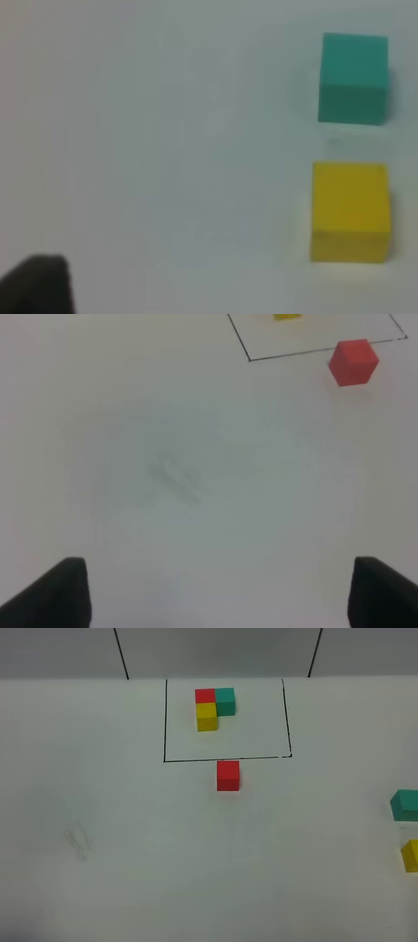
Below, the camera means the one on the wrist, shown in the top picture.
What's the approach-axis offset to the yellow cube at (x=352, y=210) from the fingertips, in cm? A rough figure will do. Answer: 20 centimetres in the pointing direction.
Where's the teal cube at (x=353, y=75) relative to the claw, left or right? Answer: Right, no doubt.
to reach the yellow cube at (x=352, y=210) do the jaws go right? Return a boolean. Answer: true
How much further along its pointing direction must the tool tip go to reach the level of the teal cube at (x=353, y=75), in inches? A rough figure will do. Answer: 11 inches from the fingertips.
